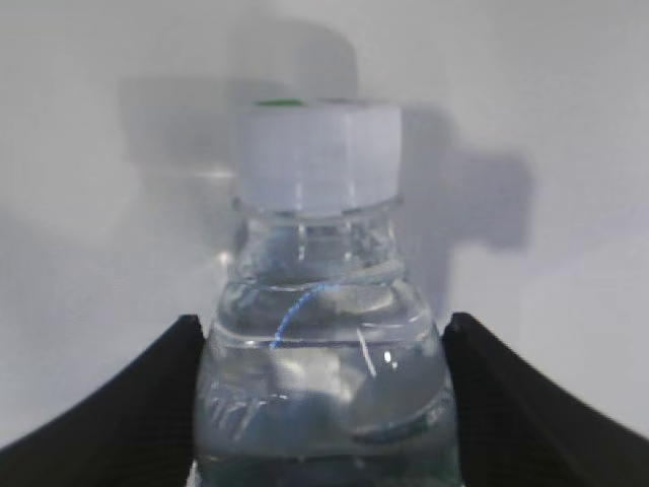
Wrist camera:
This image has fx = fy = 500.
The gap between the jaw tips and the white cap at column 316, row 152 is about 1.7 in.
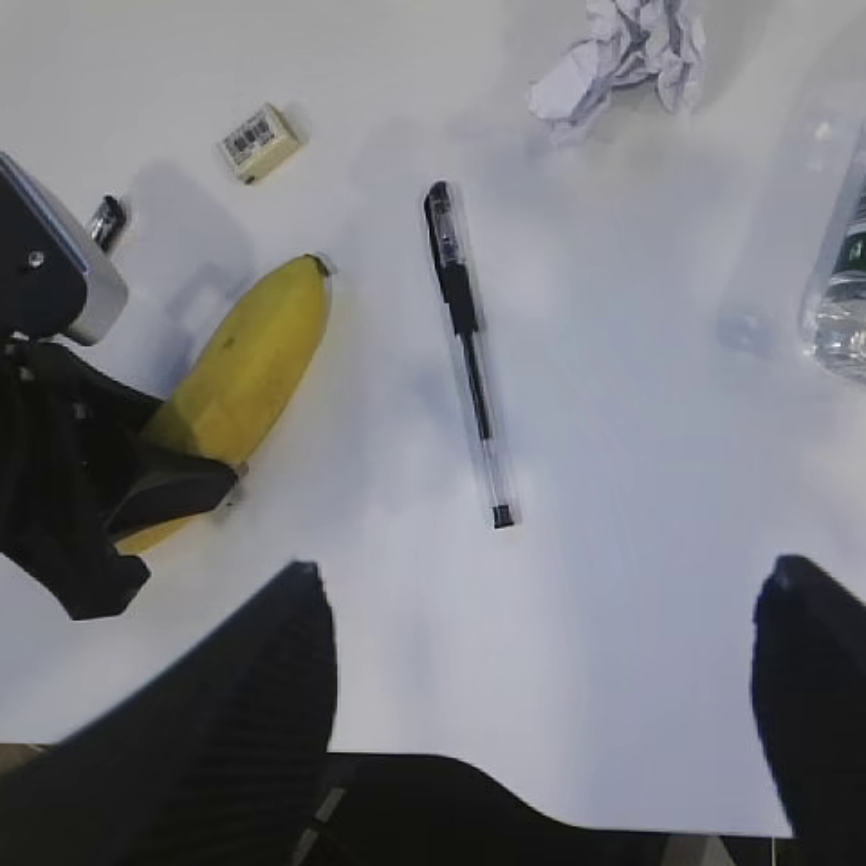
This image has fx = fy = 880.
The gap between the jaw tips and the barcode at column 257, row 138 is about 13.6 in.
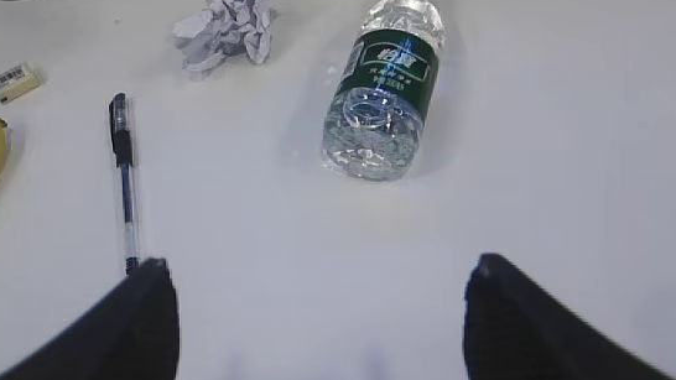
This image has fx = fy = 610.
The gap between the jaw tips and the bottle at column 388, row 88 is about 10.0 in.
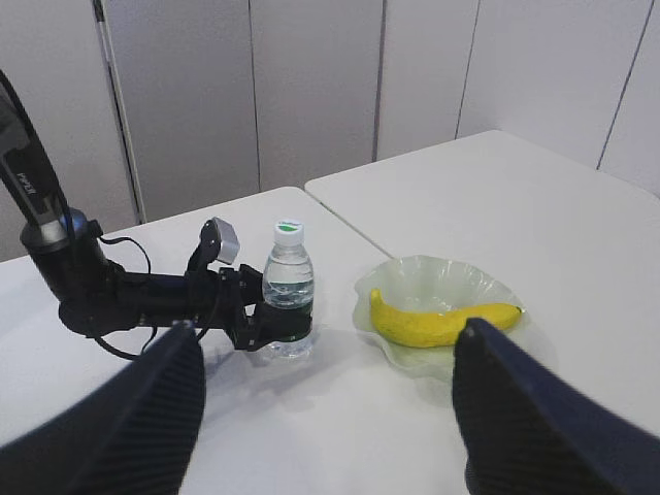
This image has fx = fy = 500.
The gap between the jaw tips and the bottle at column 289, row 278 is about 17.6 in.
